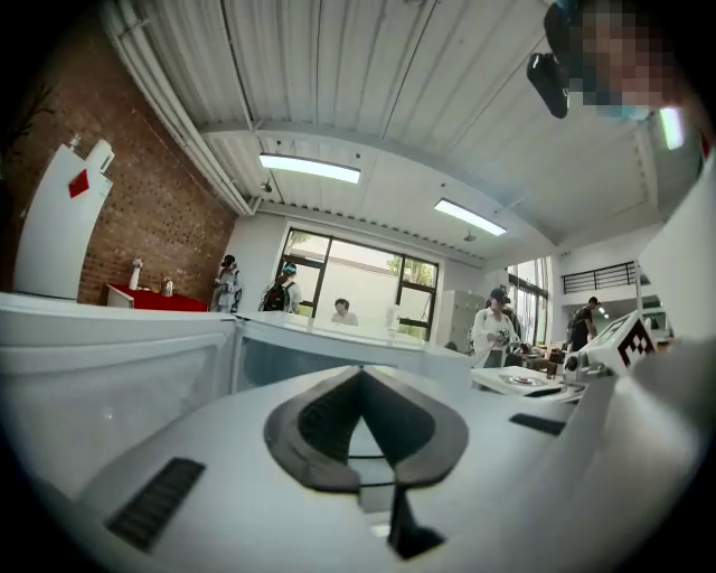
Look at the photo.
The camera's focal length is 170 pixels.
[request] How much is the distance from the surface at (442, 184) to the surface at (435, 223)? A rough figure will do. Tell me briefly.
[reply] Looks like 0.9 m.
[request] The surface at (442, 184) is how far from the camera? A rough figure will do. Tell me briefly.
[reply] Close to 1.8 m.
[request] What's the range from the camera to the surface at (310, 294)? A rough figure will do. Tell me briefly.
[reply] 2.9 m or so.
